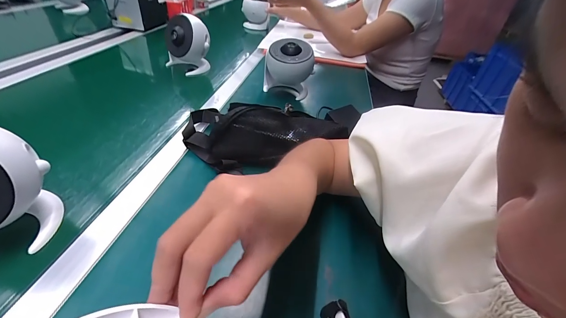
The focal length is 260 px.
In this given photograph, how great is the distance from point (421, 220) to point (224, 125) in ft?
0.991

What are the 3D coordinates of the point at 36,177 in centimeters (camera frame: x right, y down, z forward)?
(-26.9, 2.0, 28.6)

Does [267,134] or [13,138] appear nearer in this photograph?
[13,138]

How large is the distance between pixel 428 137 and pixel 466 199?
7.2 cm

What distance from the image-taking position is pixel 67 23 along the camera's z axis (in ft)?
3.946

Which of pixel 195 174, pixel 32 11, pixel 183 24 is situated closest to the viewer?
pixel 195 174

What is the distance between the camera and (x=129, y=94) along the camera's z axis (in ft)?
3.698

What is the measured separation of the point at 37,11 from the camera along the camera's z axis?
1.164 m

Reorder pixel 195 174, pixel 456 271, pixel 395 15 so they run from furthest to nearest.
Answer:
pixel 395 15 > pixel 195 174 > pixel 456 271

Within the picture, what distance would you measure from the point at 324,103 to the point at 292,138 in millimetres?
374

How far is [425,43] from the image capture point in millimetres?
955

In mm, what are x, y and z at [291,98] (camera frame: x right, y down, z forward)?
(22, -158, 680)

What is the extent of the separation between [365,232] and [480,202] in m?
0.162

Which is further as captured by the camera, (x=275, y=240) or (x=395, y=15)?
(x=395, y=15)

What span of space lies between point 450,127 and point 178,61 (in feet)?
2.372

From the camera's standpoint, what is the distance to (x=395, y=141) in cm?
26.1

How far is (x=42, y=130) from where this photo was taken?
1054mm

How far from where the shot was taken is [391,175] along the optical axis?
254 millimetres

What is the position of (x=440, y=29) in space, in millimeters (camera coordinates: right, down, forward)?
(551, -455, 919)

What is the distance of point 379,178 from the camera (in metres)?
0.280

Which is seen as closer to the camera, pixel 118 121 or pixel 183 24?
pixel 183 24

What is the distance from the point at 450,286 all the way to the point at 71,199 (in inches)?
17.56

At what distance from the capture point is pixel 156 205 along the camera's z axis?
0.355 m
